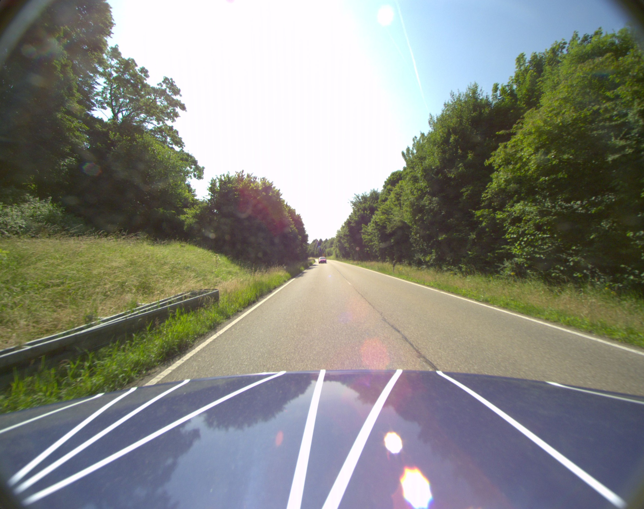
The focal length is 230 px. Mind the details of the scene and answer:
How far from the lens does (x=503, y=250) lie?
361 inches

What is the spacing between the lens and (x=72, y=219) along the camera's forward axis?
49.5ft

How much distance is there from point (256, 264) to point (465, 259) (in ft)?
53.4

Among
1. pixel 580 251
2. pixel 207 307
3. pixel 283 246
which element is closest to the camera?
pixel 207 307

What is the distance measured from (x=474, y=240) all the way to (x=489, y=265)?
1.28 metres

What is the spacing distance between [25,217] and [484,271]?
926 inches

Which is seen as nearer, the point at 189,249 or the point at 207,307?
the point at 207,307

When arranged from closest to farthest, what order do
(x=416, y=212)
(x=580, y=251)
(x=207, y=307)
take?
(x=207, y=307), (x=580, y=251), (x=416, y=212)

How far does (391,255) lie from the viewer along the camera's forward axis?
2387 cm

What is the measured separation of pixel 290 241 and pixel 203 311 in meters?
33.0

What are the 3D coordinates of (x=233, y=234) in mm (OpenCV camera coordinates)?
(-8334, -2110, 21051)

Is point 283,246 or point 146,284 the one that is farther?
point 283,246

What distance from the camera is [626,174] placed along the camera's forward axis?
17.2ft

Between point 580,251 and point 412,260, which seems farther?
point 412,260

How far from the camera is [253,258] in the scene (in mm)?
20906

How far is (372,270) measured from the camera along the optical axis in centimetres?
2264

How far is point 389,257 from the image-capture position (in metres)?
24.9

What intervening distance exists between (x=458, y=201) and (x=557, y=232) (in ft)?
20.8

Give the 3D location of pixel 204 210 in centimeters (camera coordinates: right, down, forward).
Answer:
(-1200, -476, 2293)

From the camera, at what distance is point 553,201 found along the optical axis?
6.75 m

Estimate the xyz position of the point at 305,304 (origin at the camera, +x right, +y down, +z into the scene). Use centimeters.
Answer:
(-63, 164, 787)

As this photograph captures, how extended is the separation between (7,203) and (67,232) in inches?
110

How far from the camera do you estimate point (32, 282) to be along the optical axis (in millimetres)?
5260
